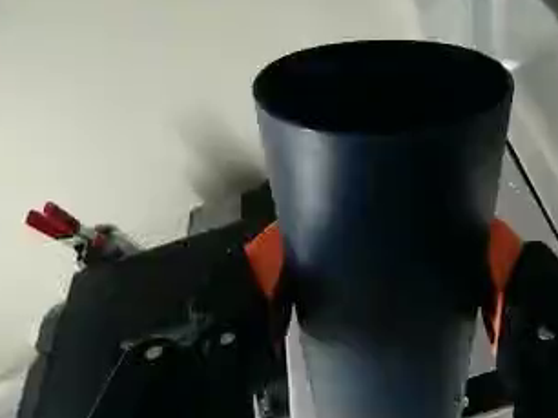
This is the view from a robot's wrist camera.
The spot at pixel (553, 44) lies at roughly 12in from the camera.
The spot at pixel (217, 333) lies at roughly 5in from the camera.
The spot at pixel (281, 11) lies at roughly 20in from the camera.
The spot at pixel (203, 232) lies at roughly 25in from the camera.
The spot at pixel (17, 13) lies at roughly 21in from the camera.
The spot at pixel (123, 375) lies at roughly 5in from the camera.
